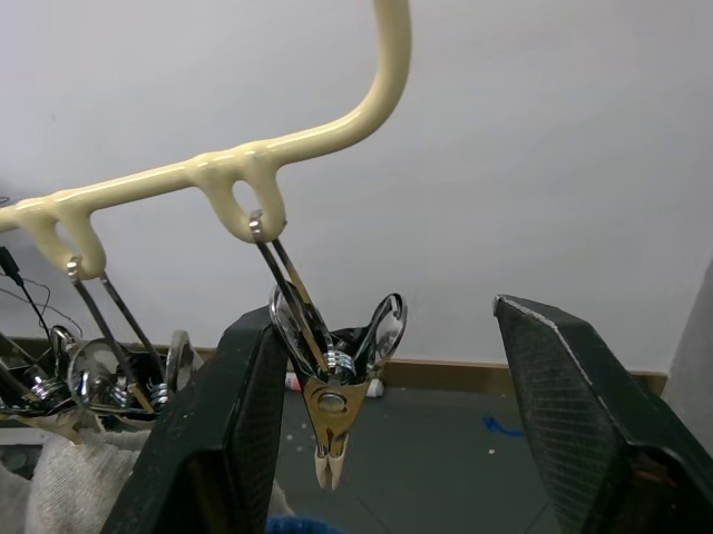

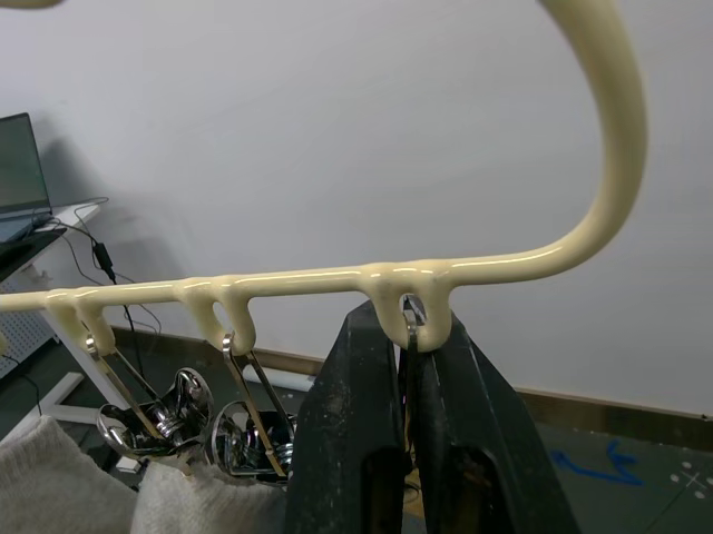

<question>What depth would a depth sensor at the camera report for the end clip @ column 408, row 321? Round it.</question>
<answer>8 cm</answer>
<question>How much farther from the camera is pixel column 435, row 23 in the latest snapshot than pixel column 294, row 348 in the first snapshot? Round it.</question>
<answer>52 cm</answer>
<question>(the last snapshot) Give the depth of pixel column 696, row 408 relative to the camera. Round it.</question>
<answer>82 cm</answer>
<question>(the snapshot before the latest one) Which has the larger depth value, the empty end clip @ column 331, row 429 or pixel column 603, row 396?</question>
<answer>the empty end clip @ column 331, row 429</answer>
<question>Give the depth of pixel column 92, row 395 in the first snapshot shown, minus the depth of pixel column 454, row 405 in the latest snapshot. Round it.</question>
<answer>5 cm</answer>
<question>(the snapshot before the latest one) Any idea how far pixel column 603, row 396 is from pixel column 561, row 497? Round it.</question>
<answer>2 cm</answer>
